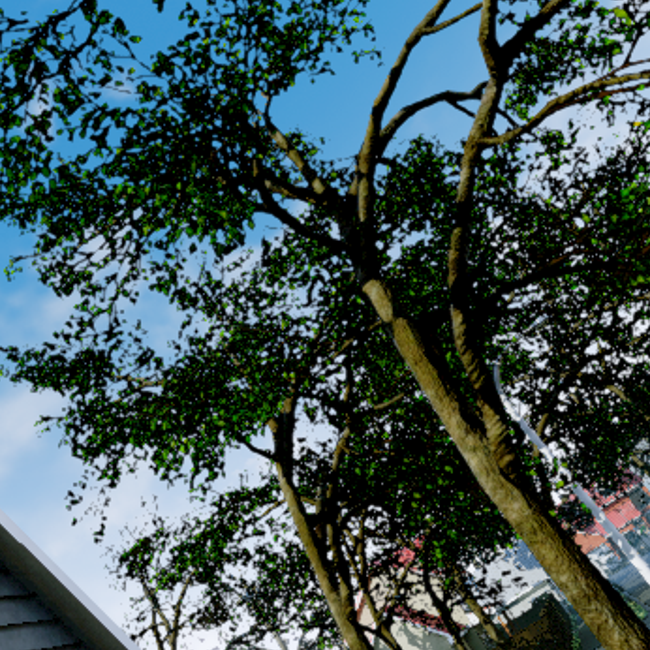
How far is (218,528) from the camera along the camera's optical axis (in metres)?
17.6

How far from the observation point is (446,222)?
11.9 m

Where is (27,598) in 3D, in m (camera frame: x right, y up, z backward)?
(-2.97, -2.65, -5.99)

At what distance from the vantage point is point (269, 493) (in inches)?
1192

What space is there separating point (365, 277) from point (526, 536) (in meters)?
3.75

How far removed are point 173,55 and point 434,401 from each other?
18.7 ft

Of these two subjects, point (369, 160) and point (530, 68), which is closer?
point (369, 160)

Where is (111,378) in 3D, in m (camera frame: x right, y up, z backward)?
(-4.60, -1.07, -12.58)

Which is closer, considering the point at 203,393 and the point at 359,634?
the point at 203,393

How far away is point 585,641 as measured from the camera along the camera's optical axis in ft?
132

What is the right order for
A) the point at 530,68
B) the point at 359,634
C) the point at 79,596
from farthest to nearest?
the point at 530,68
the point at 359,634
the point at 79,596

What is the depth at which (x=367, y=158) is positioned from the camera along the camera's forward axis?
960cm

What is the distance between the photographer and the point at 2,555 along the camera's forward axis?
19.3ft

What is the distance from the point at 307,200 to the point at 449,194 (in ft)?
10.5

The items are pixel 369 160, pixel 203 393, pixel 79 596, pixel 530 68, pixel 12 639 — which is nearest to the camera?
pixel 12 639

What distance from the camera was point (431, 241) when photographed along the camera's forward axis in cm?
1139

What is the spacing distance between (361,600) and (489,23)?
158ft

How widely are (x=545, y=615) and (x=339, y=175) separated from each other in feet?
109

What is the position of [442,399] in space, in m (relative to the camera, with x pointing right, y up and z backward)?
(1.42, -0.86, -8.20)

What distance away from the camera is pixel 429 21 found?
393 inches

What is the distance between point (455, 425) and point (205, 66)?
5.62 m

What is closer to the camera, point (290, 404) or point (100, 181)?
point (100, 181)

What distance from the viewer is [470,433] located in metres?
8.05
